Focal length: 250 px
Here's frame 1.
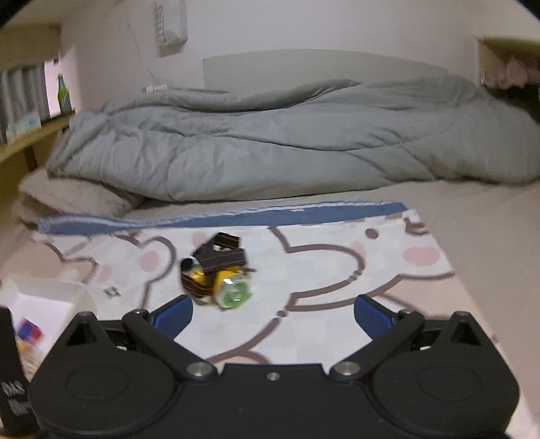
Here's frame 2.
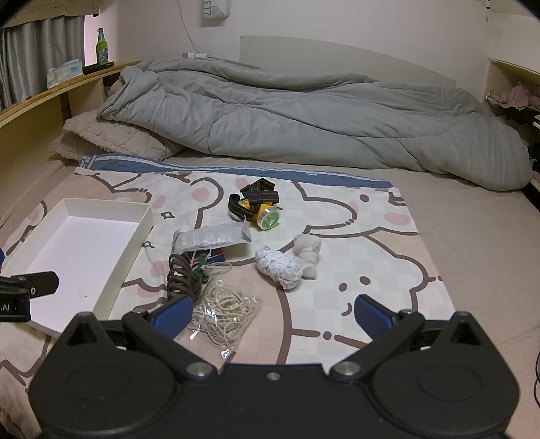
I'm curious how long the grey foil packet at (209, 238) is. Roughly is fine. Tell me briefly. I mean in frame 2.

close to 14 centimetres

